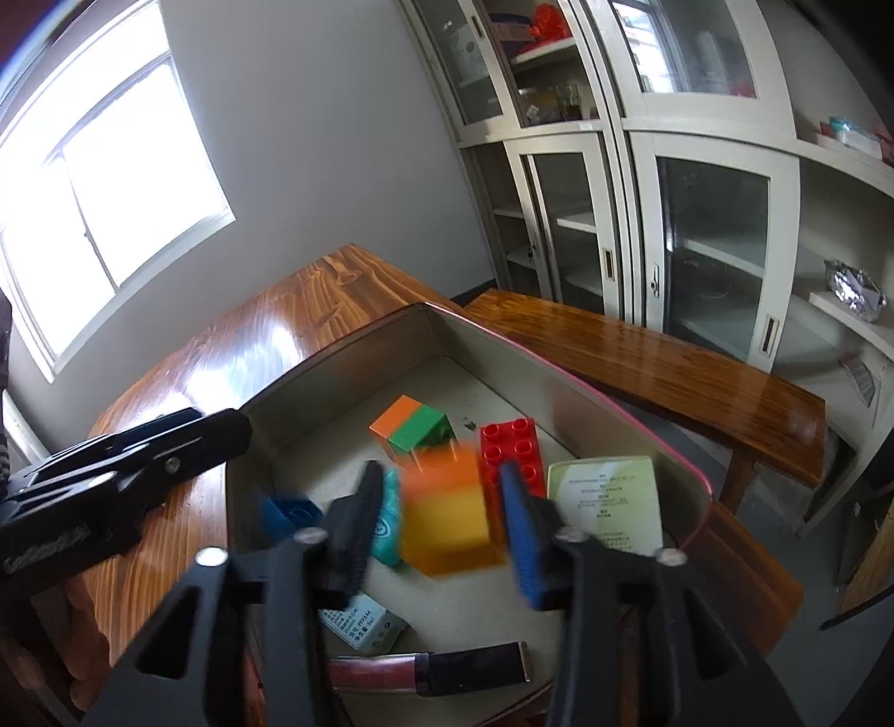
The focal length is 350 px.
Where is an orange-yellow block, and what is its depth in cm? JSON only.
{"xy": [445, 536], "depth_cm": 9.6}
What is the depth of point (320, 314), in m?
0.488
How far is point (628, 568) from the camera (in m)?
0.065
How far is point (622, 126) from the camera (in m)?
0.558
